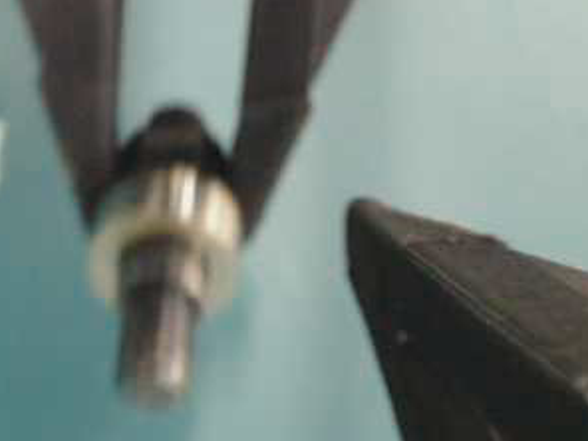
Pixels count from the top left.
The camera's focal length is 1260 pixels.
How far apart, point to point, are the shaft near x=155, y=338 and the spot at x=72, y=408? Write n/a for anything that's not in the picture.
~0.087 m
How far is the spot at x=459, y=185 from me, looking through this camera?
~0.313 m
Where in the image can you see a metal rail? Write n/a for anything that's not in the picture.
n/a
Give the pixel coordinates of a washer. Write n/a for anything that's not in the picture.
x=163, y=237
